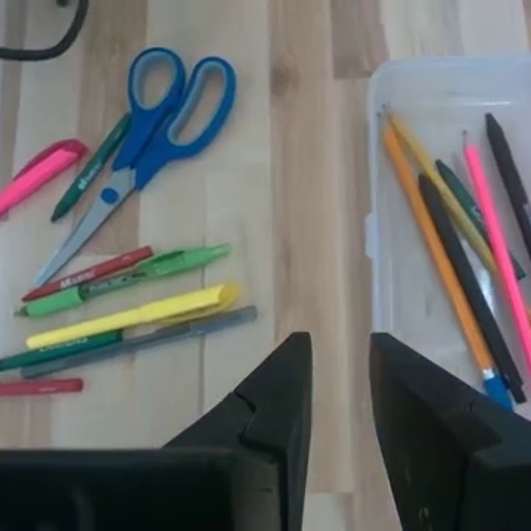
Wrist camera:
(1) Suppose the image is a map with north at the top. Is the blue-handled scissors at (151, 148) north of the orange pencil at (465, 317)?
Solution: yes
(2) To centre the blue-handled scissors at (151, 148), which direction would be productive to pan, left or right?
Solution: left
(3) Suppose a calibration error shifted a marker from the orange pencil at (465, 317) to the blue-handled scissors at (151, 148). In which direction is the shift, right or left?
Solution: left
